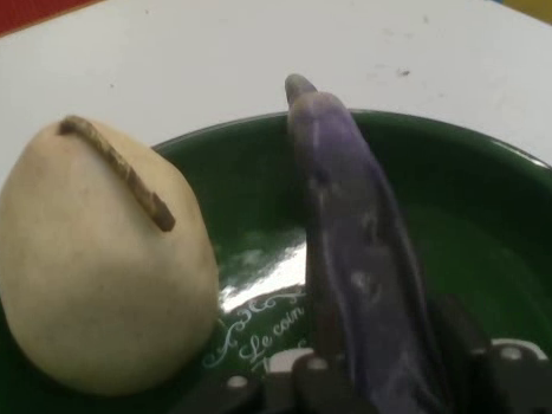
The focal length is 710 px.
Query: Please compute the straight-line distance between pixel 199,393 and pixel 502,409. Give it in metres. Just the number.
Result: 0.053
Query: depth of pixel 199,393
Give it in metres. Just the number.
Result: 0.131
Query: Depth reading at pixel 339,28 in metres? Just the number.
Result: 0.429
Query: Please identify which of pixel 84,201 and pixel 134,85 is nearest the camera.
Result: pixel 84,201
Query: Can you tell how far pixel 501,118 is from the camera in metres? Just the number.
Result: 0.339
